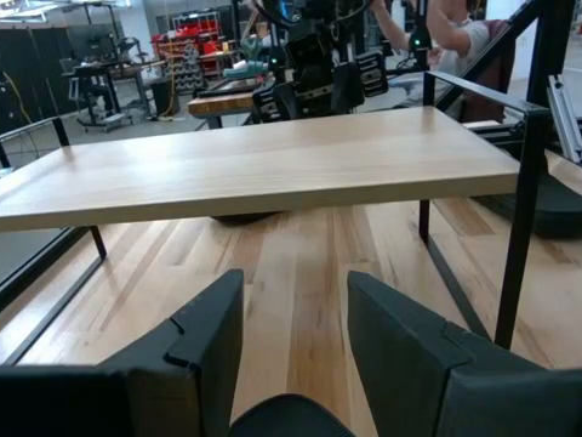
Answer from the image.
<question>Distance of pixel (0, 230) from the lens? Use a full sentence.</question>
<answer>Pixel (0, 230) has a depth from the camera of 25.3 cm.</answer>
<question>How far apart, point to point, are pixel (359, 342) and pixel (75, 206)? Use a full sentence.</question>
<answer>The actual distance between pixel (359, 342) and pixel (75, 206) is close to 21.9 cm.</answer>
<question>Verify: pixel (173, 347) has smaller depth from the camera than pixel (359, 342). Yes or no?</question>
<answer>yes</answer>
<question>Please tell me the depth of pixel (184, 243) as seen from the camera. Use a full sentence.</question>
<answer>The estimated depth of pixel (184, 243) from the camera is 52.1 cm.</answer>
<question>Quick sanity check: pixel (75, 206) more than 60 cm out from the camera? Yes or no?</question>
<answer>no</answer>
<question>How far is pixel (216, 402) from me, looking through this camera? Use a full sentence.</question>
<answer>Pixel (216, 402) is at a depth of 7.0 cm.</answer>
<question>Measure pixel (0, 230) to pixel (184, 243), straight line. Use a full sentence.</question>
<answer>The estimated distance from pixel (184, 243) to pixel (0, 230) is 27.4 cm.</answer>
